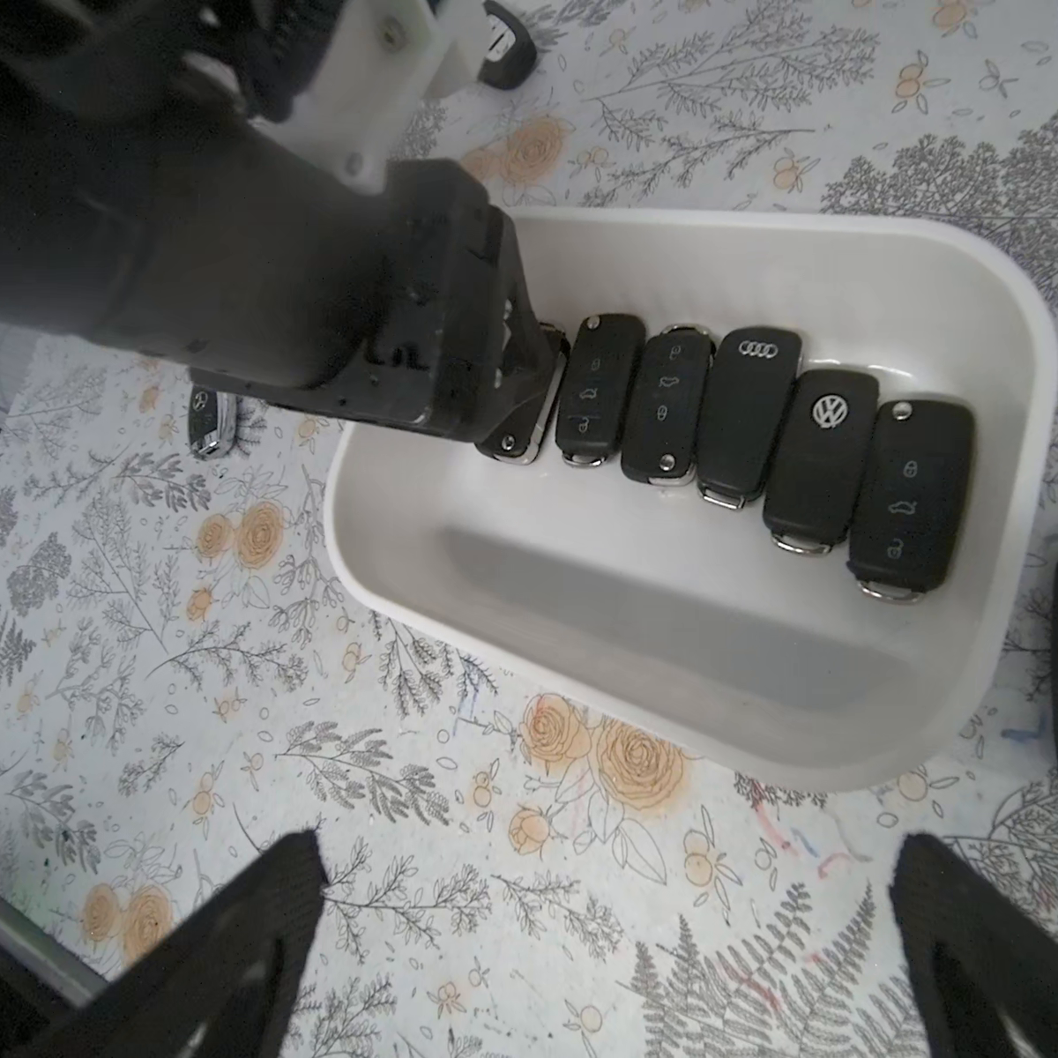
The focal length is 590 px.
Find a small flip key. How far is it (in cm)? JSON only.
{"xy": [606, 350], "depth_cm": 27.0}
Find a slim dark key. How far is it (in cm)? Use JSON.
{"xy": [758, 358], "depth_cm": 23.8}
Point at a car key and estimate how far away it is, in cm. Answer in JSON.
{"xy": [911, 501], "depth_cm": 20.6}
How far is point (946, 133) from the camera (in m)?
0.254
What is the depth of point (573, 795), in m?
0.246
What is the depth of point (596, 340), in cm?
27.3
